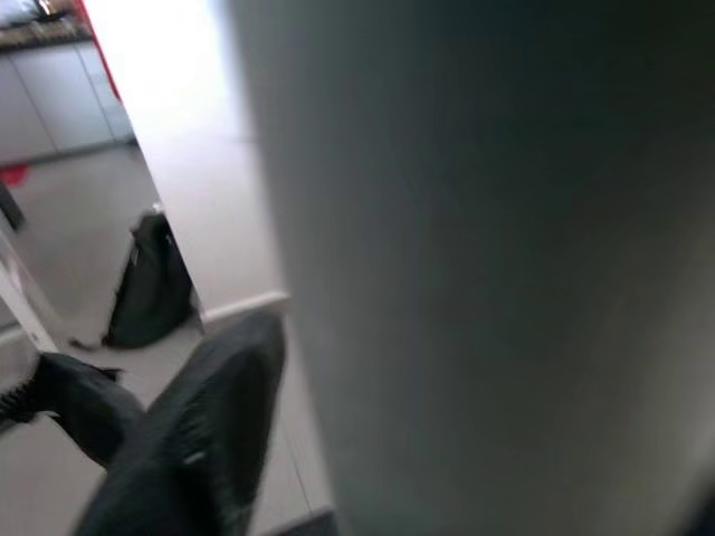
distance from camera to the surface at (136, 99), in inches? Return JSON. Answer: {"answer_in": 37.7}
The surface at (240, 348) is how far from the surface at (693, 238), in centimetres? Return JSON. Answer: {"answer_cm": 7.7}
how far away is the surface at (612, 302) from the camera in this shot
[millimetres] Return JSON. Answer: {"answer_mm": 82}
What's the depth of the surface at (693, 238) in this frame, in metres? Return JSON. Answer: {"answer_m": 0.071}
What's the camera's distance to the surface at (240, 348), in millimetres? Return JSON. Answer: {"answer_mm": 81}
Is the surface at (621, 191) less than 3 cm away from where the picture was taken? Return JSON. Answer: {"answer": false}
